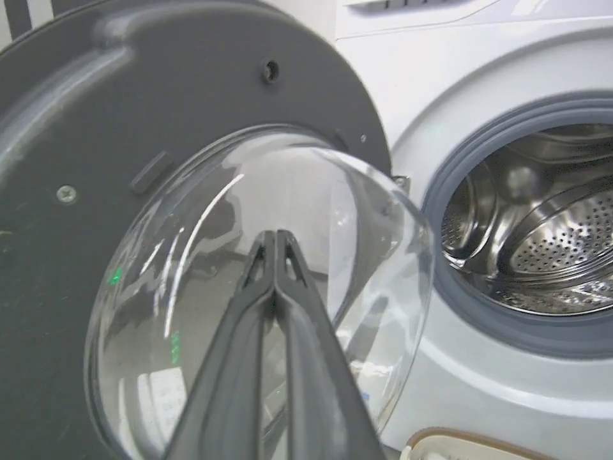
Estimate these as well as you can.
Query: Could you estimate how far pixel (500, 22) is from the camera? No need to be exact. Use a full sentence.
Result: The image puts pixel (500, 22) at a depth of 13 inches.
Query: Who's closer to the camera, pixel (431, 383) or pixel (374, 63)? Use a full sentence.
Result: For pixel (431, 383) versus pixel (374, 63), closer to the camera is pixel (374, 63).
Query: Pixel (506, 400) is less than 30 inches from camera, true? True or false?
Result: True.
